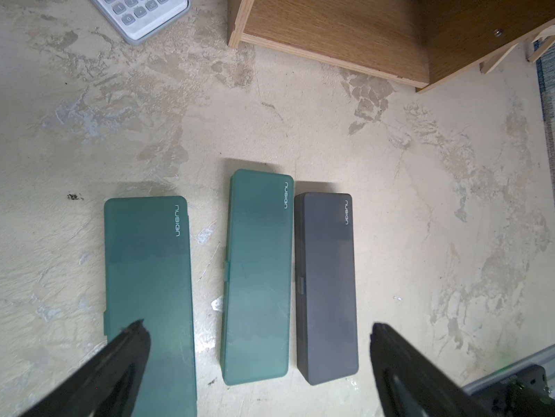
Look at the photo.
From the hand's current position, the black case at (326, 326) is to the right.
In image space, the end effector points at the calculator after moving up.
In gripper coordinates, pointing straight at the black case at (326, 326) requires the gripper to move down.
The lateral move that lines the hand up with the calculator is 12 centimeters to the left.
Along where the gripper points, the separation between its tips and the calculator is 21 centimeters.
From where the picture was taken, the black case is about 26 centimeters away.
